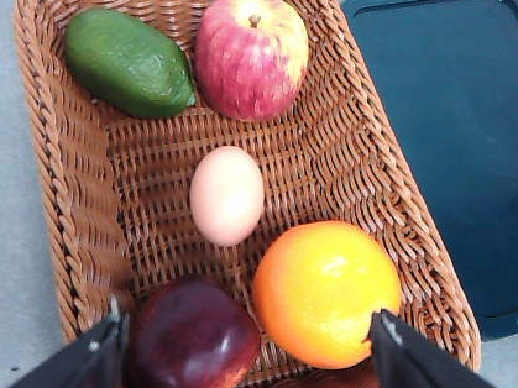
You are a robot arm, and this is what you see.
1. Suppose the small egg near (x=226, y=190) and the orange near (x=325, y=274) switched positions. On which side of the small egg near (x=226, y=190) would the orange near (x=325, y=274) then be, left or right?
left
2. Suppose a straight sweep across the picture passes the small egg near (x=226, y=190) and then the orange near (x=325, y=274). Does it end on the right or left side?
right
